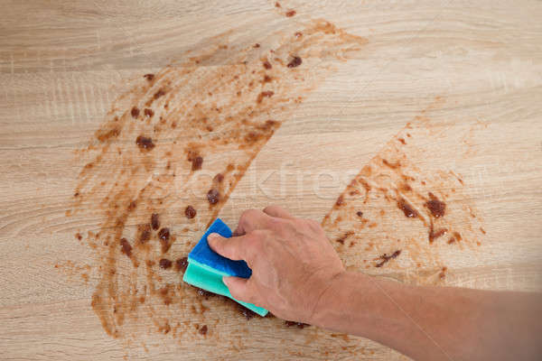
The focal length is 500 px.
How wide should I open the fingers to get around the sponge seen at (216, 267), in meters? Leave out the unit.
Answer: 0.060
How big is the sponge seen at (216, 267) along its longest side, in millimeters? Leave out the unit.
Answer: 100
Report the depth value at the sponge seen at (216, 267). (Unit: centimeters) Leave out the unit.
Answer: 50.1
